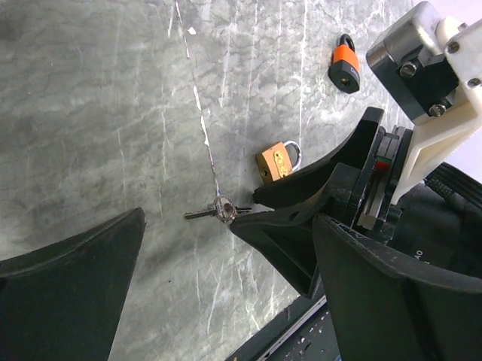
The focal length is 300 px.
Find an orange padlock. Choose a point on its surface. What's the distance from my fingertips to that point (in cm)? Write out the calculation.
Where the fingertips would meet: at (228, 217), depth ≈ 14.9 cm
Orange padlock: at (346, 69), depth ≈ 34.1 cm
Ahead = object depth - fingertip depth = 34.1 - 14.9 = 19.2 cm
Right of the fingertips ≈ 12.9 cm
Down from the fingertips ≈ -14.9 cm
Distance = sqrt(ahead^2 + right^2 + down^2) = sqrt(19.2^2 + 12.9^2 + (-14.9)^2) = 27.5 cm
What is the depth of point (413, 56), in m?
0.110
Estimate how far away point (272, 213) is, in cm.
19.4
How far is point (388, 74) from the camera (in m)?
0.118
